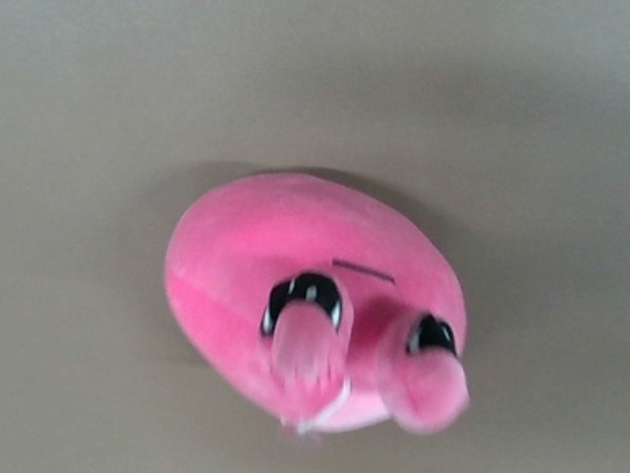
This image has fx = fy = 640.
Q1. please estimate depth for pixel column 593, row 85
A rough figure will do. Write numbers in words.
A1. forty-three centimetres

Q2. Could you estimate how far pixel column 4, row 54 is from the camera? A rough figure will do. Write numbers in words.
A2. forty-one centimetres

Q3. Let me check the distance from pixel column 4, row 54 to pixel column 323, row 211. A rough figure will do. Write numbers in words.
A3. twenty-four centimetres

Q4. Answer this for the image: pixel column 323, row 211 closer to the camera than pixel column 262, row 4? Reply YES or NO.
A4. YES

